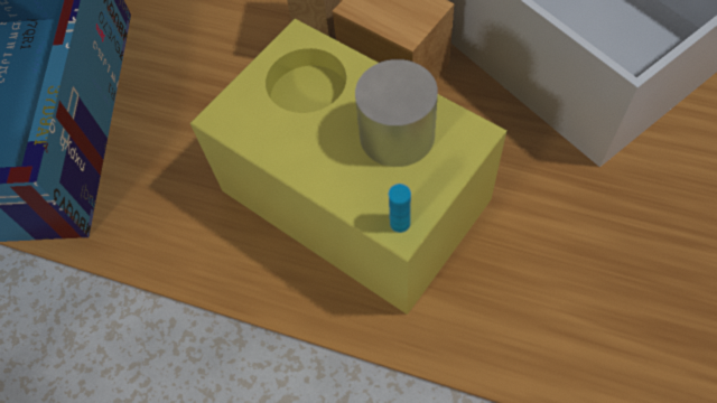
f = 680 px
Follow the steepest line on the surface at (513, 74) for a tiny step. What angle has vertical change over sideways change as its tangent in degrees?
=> 90
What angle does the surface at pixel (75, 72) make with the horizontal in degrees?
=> 90
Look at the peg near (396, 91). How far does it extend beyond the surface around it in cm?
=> 2.6
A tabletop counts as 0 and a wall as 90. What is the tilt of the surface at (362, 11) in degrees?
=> 0
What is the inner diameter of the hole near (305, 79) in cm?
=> 3.2
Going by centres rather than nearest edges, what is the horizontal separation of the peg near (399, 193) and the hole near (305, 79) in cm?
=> 7.3
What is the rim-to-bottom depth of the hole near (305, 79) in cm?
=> 1.1
